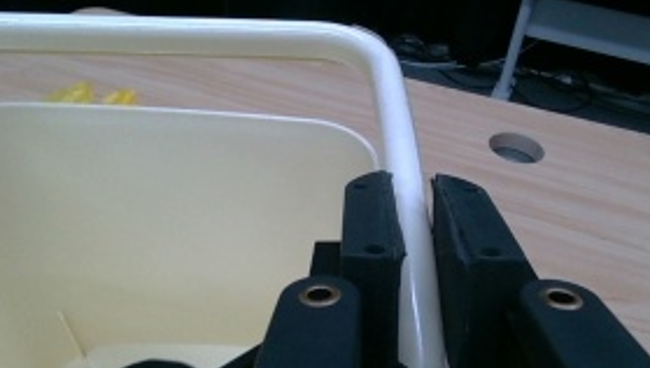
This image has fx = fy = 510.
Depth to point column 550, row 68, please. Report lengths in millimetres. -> 1954 millimetres
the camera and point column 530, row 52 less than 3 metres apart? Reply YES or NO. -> YES
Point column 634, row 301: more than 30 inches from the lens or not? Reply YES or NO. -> NO
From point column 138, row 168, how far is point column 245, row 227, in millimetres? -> 50 millimetres
